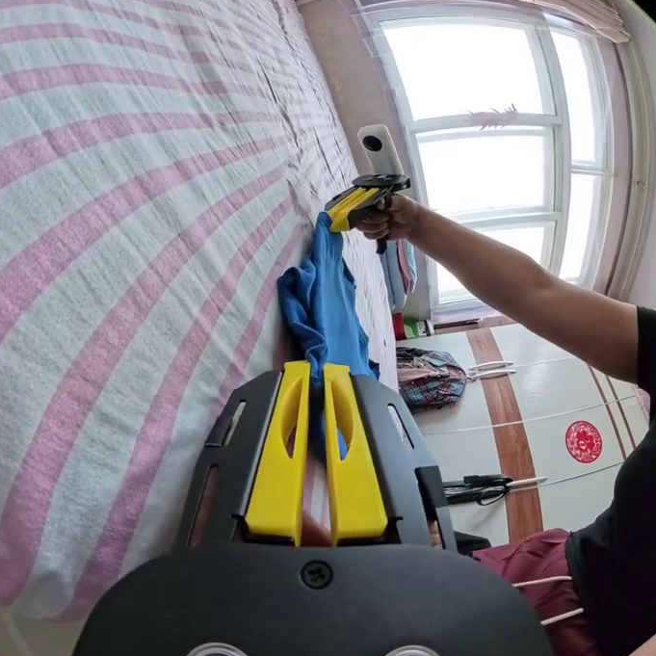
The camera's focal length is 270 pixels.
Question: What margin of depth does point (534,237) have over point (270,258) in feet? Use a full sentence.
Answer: The additional distance from the camera to point (534,237), beyond point (270,258), is 7.3 feet.

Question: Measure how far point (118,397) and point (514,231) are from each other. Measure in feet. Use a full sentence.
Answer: The distance of point (118,397) from point (514,231) is about 11.0 feet.

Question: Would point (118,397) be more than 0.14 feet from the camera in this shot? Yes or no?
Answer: Yes.

